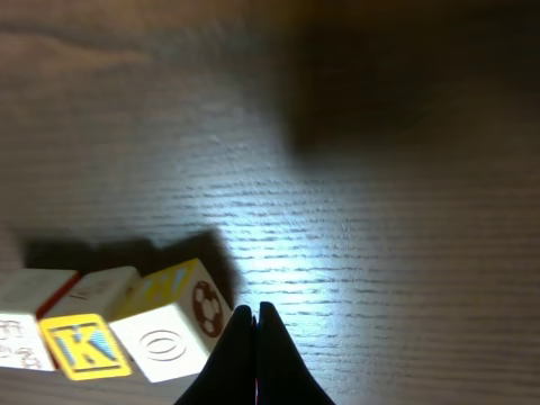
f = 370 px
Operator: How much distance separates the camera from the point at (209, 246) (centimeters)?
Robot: 14.7 cm
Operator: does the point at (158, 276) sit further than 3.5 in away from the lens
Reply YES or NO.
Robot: YES
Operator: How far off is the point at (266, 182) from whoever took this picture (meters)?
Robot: 0.134 m
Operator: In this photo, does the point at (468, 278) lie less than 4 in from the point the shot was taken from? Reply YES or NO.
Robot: NO
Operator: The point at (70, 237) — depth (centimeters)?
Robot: 15.5 cm
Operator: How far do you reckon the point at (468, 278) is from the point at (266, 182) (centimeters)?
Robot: 8.3 cm
